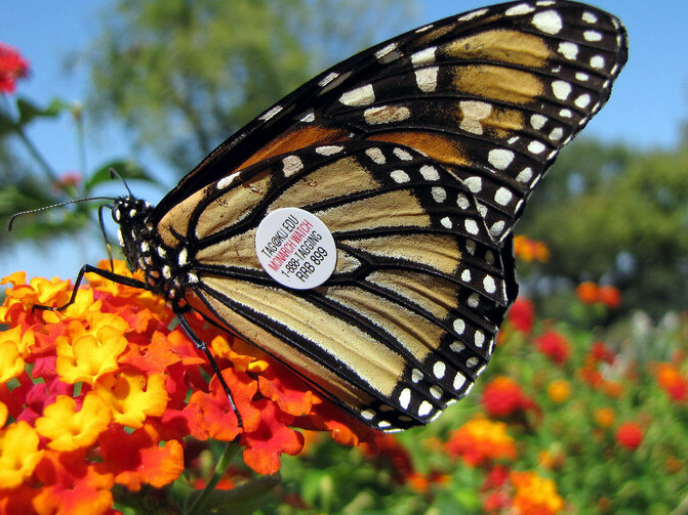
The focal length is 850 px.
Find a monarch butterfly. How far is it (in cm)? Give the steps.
Location: (380, 204)
Opposite edges: (188, 331), (614, 19)
Apparent span = sqrt((614 - 188)^2 + (331 - 19)^2) = 528 px
Real span: about 5.5 cm
Distance from the camera = focal length * real span / apparent span = 850 * 5.5 / 528 = 8.9 cm
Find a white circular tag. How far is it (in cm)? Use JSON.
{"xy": [295, 248], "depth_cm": 8.8}
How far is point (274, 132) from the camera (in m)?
0.090
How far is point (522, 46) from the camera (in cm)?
8.9
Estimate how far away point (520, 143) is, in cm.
9.0
